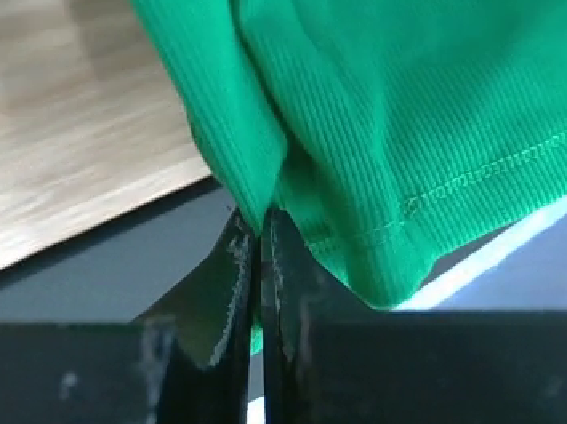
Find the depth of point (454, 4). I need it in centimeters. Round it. 16 cm
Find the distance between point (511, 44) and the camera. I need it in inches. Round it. 6 in
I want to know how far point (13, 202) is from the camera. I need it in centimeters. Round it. 17 cm
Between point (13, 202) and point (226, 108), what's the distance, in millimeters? 72 mm
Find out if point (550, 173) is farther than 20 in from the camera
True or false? false
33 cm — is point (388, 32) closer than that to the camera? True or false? true
